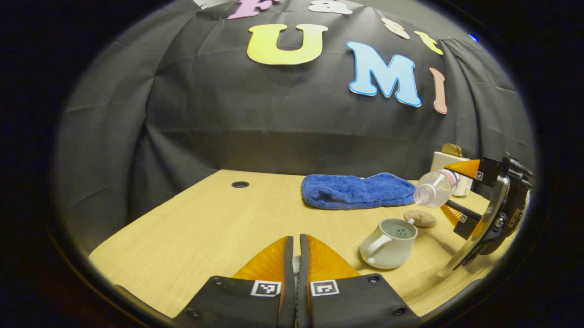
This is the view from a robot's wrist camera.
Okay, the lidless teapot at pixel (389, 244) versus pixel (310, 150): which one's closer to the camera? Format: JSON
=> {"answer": "lidless teapot at pixel (389, 244)"}
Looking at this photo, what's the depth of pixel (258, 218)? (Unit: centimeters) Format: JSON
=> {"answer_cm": 31.9}
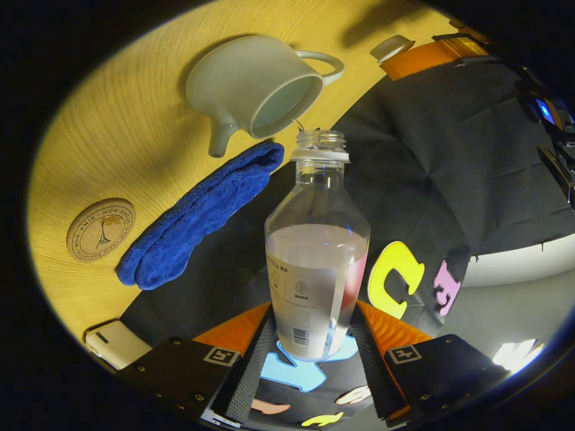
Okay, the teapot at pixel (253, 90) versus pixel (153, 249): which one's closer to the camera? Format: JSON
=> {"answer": "teapot at pixel (253, 90)"}
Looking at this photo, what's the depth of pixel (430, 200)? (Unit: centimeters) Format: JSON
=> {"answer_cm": 56.1}
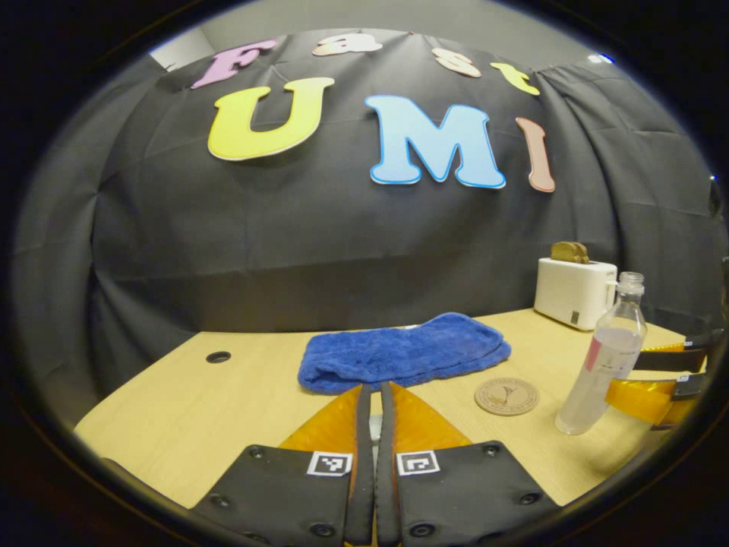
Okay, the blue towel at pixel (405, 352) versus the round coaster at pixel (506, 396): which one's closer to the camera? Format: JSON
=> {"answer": "round coaster"}
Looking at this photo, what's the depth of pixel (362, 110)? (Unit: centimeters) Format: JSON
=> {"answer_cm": 51.9}
